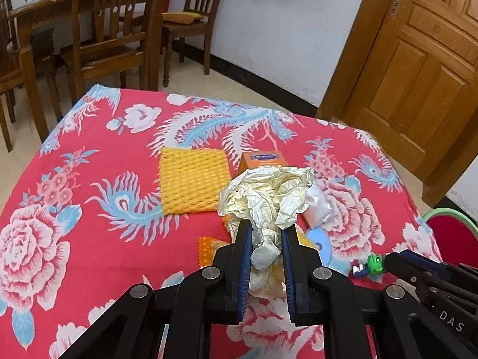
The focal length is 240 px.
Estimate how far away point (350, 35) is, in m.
1.108
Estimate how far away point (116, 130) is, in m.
0.274
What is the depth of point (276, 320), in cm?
16.7
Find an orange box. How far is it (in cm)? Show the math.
Pixel: (250, 159)
Endpoints: (239, 163), (282, 156)
Size in the image = sqrt((282 - 239)^2 + (163 - 156)^2) = 44 px
Physical size: about 4.7 cm
Distance from the camera = focal length * physical size / size in the image = 240 * 4.7 / 44 = 25.6 cm
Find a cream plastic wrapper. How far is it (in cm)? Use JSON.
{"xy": [267, 195], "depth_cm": 12.7}
